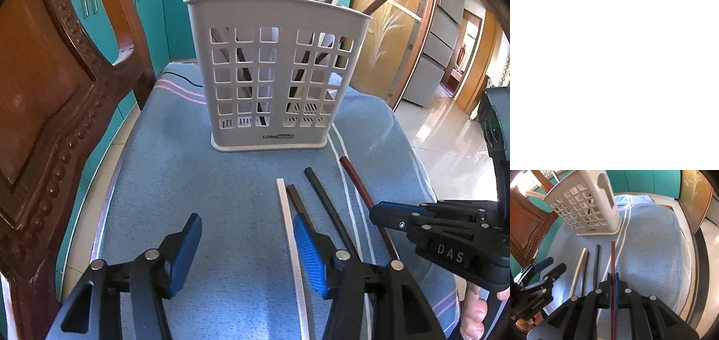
### Tell me if the red-brown chopstick at (613,259) is beyond 6 centimetres from the camera.
yes

### From the camera's point of view, is the spot at (568,209) or the spot at (608,235) farther away?
the spot at (608,235)

### Work out how far the spot at (648,212) is from the camera's viewpoint.
16.0 centimetres

### Which has more distance from the camera: the spot at (637,268) or the spot at (553,248)?
the spot at (553,248)

### Any idea how far the spot at (648,212) is from the red-brown chopstick at (613,259)?
14.1 centimetres

### need distance the spot at (608,235) to the spot at (637,268)
9.6 centimetres

